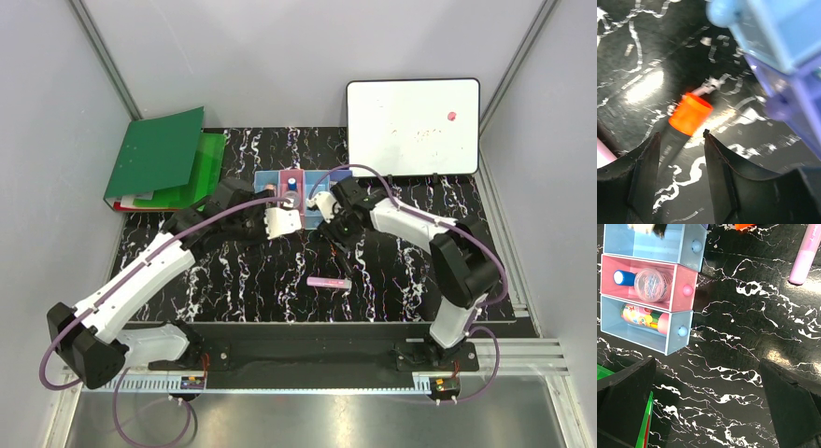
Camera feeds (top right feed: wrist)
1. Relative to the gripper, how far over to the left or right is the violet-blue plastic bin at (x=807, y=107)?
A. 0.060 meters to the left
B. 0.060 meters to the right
B. 0.060 meters to the right
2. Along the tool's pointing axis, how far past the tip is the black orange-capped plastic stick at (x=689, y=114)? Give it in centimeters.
2.0 centimeters
